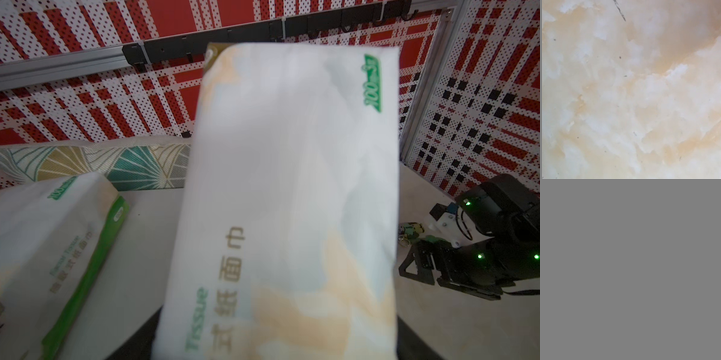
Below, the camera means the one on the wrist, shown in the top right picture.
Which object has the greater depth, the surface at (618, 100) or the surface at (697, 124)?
the surface at (618, 100)
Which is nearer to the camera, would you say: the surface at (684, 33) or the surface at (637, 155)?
the surface at (684, 33)
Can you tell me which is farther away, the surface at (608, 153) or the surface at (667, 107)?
the surface at (608, 153)
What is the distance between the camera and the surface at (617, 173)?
around 20.8 cm
